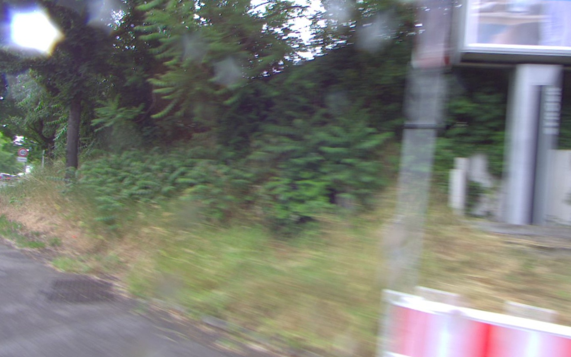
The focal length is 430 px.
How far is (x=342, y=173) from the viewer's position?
7626 millimetres

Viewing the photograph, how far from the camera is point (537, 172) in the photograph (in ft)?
20.6

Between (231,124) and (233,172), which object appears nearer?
(233,172)

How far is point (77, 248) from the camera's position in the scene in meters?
8.30

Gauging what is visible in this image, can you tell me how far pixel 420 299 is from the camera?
4.39m

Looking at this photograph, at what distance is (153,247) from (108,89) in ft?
40.5

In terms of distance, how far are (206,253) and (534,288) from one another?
4.29m

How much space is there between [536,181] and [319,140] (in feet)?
11.7

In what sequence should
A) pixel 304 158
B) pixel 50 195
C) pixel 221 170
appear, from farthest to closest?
pixel 50 195 > pixel 221 170 > pixel 304 158

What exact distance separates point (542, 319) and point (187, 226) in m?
4.74

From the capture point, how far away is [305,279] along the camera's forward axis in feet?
14.9

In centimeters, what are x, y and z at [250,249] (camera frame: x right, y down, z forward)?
(-50, 100, 625)

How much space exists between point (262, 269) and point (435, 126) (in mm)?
2881

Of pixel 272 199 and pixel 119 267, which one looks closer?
pixel 119 267

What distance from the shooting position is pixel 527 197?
628 centimetres

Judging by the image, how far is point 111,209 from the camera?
337 inches

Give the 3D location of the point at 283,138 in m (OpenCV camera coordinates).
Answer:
(-0.03, -0.80, 9.14)

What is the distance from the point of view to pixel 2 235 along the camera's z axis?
1011 cm

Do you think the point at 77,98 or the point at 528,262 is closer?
the point at 528,262

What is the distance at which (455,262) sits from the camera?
18.0ft

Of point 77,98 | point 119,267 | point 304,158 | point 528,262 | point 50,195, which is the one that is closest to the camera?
point 528,262

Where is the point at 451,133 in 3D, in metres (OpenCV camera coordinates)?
(3.08, -0.81, 7.79)

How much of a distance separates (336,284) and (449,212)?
10.8 ft
